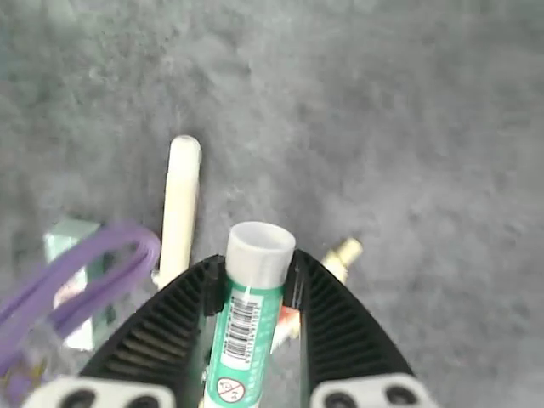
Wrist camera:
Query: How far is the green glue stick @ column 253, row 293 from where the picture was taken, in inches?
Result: 4.5 inches
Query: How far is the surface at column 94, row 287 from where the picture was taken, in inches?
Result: 6.4 inches
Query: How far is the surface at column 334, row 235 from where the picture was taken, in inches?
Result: 6.5 inches
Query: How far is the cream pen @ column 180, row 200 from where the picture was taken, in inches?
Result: 5.9 inches
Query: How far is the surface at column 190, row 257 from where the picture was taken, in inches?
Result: 6.7 inches
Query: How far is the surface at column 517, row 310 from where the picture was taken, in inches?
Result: 7.1 inches
